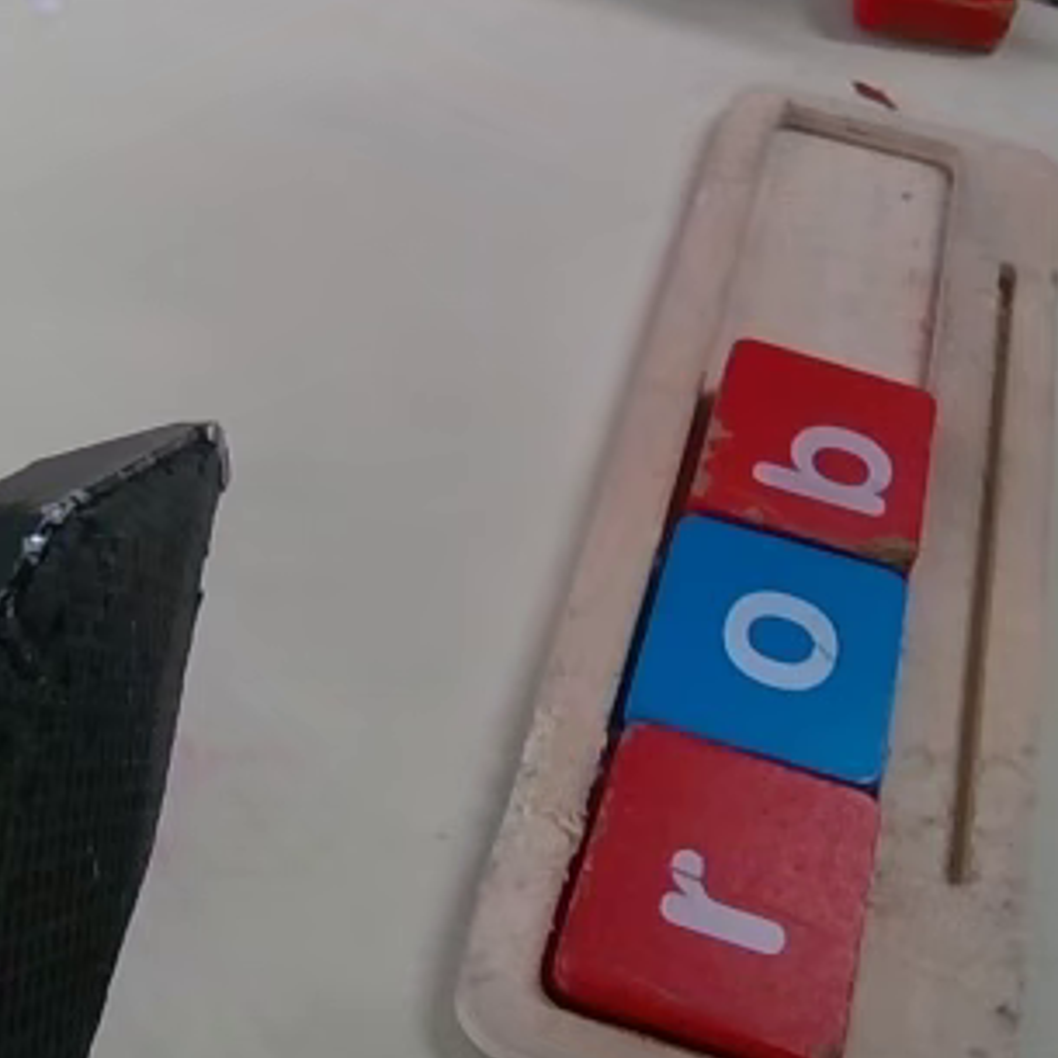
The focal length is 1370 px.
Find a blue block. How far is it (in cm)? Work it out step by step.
Pixel: (771, 633)
Edges: (650, 614), (894, 683)
Size in the image = √((894 − 650)² + (683 − 614)²) = 254 px
Actual size ≈ 2.9 cm
Depth = focal length × actual size / size in the image = 1370 × 2.9 / 254 = 15.6 cm
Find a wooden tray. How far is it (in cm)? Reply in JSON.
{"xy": [889, 248], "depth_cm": 21.3}
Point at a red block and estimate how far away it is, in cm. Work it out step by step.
Pixel: (712, 924)
Edges: (683, 1041), (772, 764)
Size in the image = √((772 − 683)² + (1041 − 764)²) = 291 px
Actual size ≈ 3.0 cm
Depth = focal length × actual size / size in the image = 1370 × 3.0 / 291 = 14.1 cm
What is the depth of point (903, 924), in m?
0.143
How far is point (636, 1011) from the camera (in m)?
0.134
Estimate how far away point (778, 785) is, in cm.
14.7
